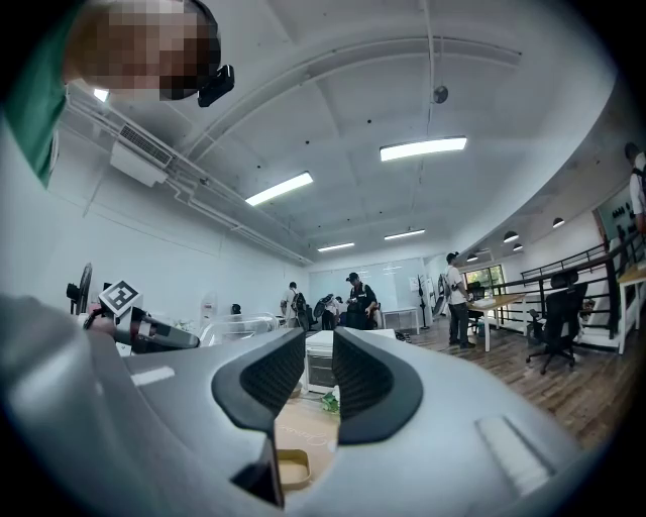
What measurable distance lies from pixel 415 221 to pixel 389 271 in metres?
2.04

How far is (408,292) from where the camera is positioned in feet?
14.56

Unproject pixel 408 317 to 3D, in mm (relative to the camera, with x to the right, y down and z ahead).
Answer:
(2911, 2031, 4242)

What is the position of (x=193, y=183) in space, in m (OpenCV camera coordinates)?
(-2.116, -1.212, 2.036)

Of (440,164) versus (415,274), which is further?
(415,274)

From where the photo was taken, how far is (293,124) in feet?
6.34

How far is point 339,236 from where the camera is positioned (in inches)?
233.57

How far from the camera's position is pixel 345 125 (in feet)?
6.53

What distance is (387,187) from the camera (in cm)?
345.9

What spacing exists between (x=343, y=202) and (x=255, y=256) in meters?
2.85

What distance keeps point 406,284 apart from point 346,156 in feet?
13.76

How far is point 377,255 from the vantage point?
524.0cm

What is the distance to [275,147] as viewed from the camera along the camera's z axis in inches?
91.07

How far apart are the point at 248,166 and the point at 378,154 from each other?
2534 mm

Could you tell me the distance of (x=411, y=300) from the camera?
14.188 ft

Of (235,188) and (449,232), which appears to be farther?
(449,232)

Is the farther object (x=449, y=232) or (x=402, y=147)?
(x=449, y=232)
